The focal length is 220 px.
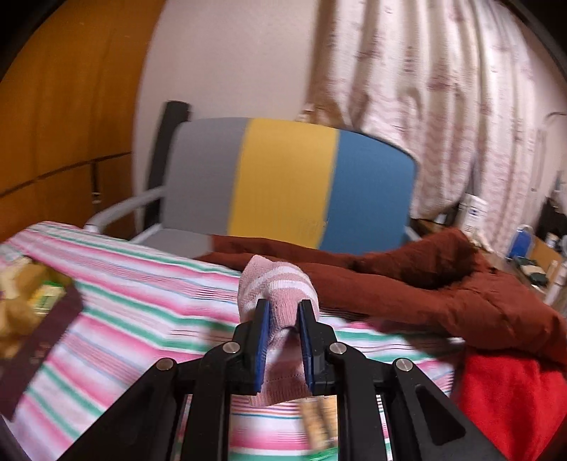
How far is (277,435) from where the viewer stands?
15.8 centimetres

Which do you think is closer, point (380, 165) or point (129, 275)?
point (129, 275)

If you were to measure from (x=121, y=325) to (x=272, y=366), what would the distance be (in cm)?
26.0

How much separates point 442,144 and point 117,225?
190.5 cm

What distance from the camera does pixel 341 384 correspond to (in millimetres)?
62

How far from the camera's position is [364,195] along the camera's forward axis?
0.81 metres

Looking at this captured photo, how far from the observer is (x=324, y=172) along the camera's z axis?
0.81 m

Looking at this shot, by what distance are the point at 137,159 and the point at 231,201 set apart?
89.3cm

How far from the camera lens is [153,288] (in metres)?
0.32

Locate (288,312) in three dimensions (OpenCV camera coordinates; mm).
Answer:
(4, 36, 118)

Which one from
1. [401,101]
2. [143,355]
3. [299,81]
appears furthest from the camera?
[299,81]

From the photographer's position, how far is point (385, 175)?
787 millimetres

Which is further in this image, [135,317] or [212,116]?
[212,116]

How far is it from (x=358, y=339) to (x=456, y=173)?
102.3 cm

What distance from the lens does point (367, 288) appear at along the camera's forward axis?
0.964 ft

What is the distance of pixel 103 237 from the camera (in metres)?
0.42

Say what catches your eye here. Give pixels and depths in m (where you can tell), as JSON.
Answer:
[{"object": "rust-brown garment", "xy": [443, 284], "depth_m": 0.342}, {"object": "pale curtain", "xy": [443, 89]}, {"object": "dark maroon booklet", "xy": [39, 340]}, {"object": "pink-and-white striped sock", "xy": [276, 287], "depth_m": 0.131}, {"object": "wooden wardrobe", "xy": [71, 106]}, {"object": "red cloth", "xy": [507, 401]}]

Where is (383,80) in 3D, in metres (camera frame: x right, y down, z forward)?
(0.454, -0.750, 0.682)
